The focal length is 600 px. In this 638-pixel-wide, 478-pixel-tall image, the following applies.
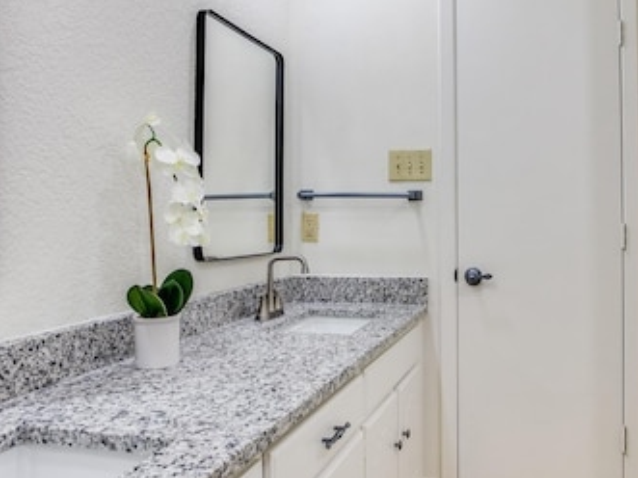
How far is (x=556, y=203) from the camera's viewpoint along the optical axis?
2126 millimetres

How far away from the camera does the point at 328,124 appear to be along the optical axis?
2.44 m

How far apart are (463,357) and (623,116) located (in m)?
1.08

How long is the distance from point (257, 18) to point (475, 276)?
49.3 inches

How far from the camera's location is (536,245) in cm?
217

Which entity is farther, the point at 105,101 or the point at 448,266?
the point at 448,266

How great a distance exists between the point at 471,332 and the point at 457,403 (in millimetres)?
279

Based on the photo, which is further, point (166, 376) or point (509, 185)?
point (509, 185)

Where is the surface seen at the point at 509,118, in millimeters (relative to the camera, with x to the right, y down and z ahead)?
(723, -456, 2173)

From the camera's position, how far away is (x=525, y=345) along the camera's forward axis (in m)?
2.21

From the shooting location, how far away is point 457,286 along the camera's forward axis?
2.29 metres

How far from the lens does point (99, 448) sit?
1.10 m

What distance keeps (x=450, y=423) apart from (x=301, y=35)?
1656mm

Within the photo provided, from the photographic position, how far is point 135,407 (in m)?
1.21

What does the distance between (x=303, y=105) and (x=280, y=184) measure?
35cm

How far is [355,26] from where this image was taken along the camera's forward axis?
238 centimetres

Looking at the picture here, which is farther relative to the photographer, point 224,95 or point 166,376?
point 224,95

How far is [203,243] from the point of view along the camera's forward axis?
62.0 inches

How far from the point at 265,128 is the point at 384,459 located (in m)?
1.22

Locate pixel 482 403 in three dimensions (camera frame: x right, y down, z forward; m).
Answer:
(0.63, 0.63, 2.29)

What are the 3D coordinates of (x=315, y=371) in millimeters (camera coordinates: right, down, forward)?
(0, 292, 1402)
